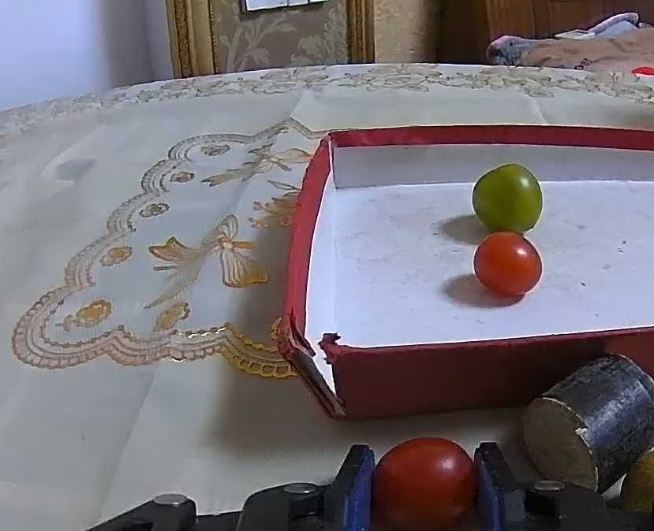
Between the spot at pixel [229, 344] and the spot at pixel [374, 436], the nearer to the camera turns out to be the spot at pixel [374, 436].
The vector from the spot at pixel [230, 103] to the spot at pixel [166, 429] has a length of 16.1in.
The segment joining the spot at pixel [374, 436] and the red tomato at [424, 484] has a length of 1.9in.
